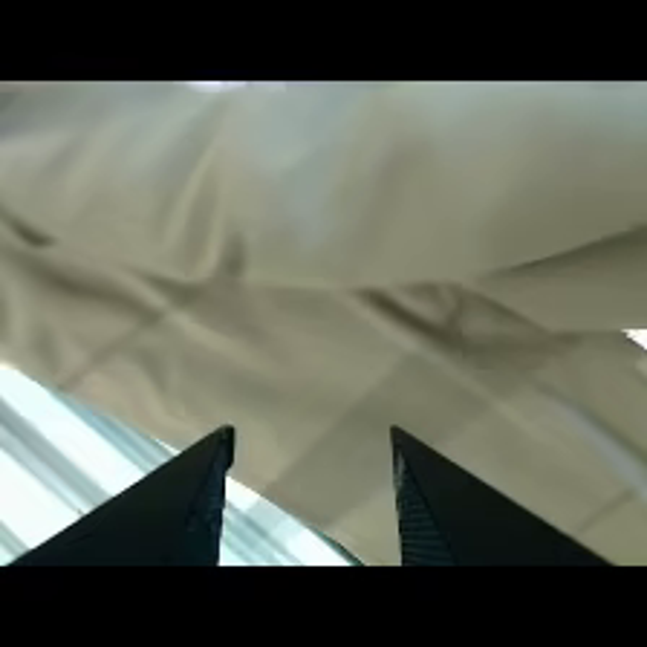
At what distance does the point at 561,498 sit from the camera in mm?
370

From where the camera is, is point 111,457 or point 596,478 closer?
point 596,478

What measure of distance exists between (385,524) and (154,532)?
0.34 m

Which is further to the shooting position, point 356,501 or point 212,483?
point 356,501

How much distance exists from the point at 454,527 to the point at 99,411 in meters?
0.43

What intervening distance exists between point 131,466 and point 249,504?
0.343ft

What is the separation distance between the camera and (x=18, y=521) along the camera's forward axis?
0.61 m

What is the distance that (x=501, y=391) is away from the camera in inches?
14.68

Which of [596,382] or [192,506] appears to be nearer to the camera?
[192,506]

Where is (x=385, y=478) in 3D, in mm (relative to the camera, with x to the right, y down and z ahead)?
(66, 76, 423)

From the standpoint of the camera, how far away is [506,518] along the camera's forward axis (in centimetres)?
11.6

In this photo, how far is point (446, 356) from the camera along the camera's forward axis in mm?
380

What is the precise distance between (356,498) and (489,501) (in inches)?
12.71

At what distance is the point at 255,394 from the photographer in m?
0.44

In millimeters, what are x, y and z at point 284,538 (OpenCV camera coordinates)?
(2, 130, 482)

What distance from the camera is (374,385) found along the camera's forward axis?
15.89 inches

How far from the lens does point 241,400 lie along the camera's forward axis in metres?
0.45

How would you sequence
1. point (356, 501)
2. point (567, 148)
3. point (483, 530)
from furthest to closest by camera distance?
point (356, 501) > point (567, 148) > point (483, 530)

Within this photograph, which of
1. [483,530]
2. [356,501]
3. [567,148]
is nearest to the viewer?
[483,530]

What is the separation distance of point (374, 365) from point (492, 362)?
6.8 cm

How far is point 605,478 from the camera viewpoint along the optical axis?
35.7 cm

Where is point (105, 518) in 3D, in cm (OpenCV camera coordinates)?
(-3.0, 2.7, 11.4)

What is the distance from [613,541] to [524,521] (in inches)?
11.51
